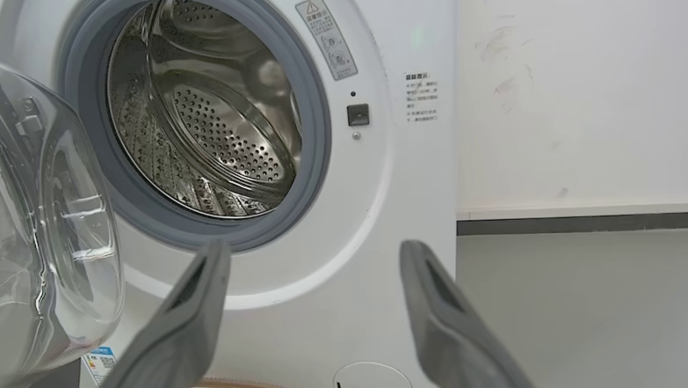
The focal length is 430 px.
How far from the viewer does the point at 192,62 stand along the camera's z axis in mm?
853

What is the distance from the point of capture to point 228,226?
560mm

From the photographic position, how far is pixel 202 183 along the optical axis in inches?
34.65

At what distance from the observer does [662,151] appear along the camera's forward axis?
101.5 cm

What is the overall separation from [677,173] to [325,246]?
0.92 meters

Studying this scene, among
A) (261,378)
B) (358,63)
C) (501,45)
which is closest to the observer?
(358,63)

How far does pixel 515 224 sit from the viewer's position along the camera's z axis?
1.13 metres

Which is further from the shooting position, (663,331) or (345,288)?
(663,331)

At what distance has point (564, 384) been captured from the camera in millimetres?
705

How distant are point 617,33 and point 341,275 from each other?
800 mm

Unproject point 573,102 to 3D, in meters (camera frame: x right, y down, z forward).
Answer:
(0.497, -0.198, 0.999)

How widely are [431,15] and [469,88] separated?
0.64 m

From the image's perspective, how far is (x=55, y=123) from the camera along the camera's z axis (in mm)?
394

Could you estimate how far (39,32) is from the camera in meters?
0.48

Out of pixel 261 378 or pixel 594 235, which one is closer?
pixel 261 378

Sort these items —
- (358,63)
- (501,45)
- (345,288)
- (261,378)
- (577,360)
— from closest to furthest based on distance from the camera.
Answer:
(358,63)
(345,288)
(261,378)
(577,360)
(501,45)

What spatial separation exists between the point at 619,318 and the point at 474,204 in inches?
16.21

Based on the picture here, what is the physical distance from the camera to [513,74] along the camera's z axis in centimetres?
98.9

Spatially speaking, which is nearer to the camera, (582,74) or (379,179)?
(379,179)

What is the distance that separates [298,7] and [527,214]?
34.32 inches

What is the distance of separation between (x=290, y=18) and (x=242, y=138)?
0.49 meters

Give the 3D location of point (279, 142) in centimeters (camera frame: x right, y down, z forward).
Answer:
(-13.5, -10.8, 89.9)

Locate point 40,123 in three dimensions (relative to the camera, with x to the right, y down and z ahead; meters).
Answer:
(-0.280, -0.066, 0.380)
